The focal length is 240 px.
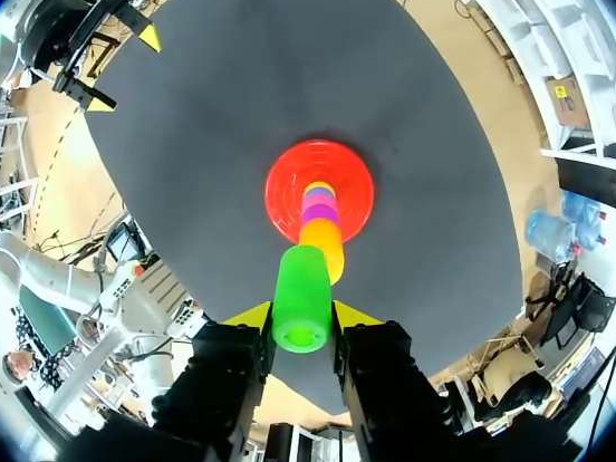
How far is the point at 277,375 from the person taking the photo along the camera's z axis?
0.525 m

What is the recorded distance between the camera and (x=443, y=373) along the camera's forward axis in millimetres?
1382

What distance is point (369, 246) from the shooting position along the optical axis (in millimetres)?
401

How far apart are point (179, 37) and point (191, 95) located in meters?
0.145

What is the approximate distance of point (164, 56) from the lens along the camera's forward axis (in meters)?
0.296

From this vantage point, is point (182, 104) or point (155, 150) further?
point (155, 150)

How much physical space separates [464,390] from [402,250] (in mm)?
1892

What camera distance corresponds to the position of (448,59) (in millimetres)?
837

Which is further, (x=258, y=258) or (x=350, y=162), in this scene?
(x=258, y=258)

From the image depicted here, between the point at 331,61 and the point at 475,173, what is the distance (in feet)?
1.054

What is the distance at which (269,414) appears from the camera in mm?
1617

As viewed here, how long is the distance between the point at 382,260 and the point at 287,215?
0.614 ft

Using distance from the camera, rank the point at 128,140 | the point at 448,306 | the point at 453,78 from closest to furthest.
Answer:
1. the point at 453,78
2. the point at 128,140
3. the point at 448,306

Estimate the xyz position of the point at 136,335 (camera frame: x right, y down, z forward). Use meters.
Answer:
(-0.429, 0.270, 0.435)

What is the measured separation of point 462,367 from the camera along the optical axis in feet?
4.435

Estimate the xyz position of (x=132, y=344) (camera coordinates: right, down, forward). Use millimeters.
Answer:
(-462, 307, 440)

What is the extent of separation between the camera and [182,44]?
28.9 centimetres

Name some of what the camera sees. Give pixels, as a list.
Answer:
- orange cylinder [321,242]
- green cylinder [301,298]
